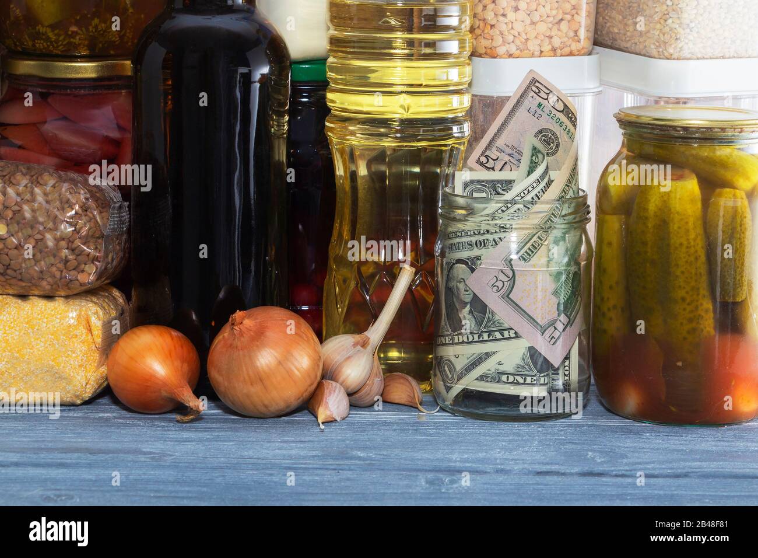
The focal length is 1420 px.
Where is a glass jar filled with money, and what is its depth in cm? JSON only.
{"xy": [515, 267], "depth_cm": 85.4}
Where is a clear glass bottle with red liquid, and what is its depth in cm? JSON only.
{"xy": [310, 189], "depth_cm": 96.1}
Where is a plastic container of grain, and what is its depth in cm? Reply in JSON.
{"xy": [554, 71], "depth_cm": 93.3}
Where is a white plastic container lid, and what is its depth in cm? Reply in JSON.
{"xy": [545, 66], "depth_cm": 93.1}
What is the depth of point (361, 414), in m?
0.895
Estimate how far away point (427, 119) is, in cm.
91.4
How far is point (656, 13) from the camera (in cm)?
90.8
